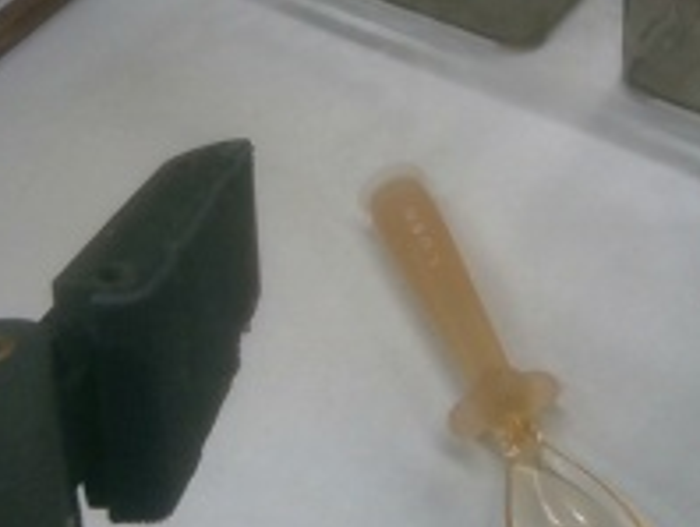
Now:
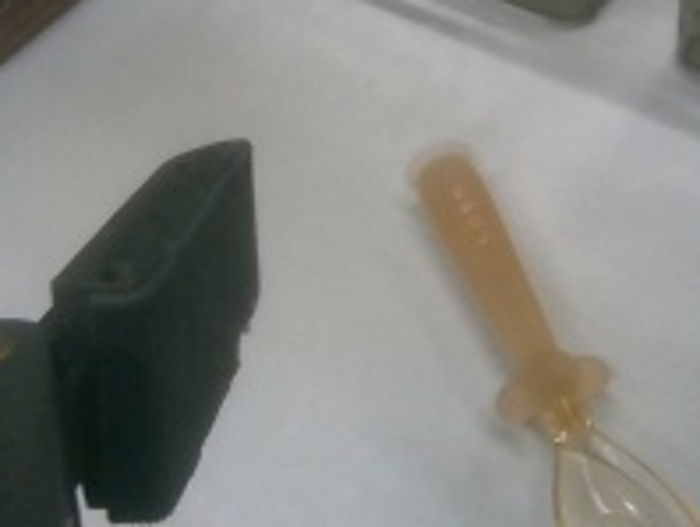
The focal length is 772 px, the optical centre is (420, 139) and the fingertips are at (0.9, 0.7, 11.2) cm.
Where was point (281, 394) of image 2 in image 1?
[238, 416]
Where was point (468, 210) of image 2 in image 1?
[419, 232]
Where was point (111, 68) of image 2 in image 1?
[66, 98]
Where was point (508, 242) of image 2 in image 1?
[459, 262]
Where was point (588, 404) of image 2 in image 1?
[539, 419]
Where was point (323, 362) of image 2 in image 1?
[279, 385]
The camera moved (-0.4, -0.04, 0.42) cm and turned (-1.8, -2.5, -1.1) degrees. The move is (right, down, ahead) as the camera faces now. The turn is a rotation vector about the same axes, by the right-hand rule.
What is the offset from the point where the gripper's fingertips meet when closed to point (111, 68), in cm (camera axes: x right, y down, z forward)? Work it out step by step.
In image 1: (66, 98)
Lens distortion: small
Without the rotation = (66, 98) rotated by (1.8, 2.5, 1.1) degrees = (106, 68)
Parallax in x = 106 − 111 = -5 px, too small to triangulate
Depth ≈ 30.2 cm
Right of the camera = (x − centre x) × depth ÷ focal length = (111 − 420) × 30.2 ÷ 772 = -12.1 cm
Down from the camera = (y − centre y) × depth ÷ focal length = (68 − 139) × 30.2 ÷ 772 = -2.8 cm
Offset = (right, down, depth) − fingertips = (-12.1, -2.8, 30.2) − (0.9, 0.7, 11.2) = (-13.0, -3.5, 19.0) cm
If I closed now, would that point be between the fingertips? no
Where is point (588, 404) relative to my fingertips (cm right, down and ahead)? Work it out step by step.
In image 1: (539, 419)
Lens distortion: small
Without the rotation = (539, 419) rotated by (1.8, 2.5, 1.1) degrees = (567, 396)
Parallax in x = 567 − 588 = -21 px
Pixels from centre = 567 − 420 = 147 px
Depth = (focal length × move right − pixels from centre × move ahead) ÷ parallax = (772 × (-0.4) − 147 × 0.42) ÷ (-21) = (-308.8 − 61.74) ÷ (-21) = -370.54 ÷ (-21) = 17.6 cm
Right of the camera = (x − centre x) × depth ÷ focal length = (588 − 420) × 17.6 ÷ 772 = 3.8 cm
Down from the camera = (y − centre y) × depth ÷ focal length = (404 − 139) × 17.6 ÷ 772 = 6.0 cm
Offset = (right, down, depth) − fingertips = (3.8, 6.0, 17.6) − (0.9, 0.7, 11.2) = (2.9, 5.3, 6.4) cm
If I closed now, would that point be between the fingertips? no
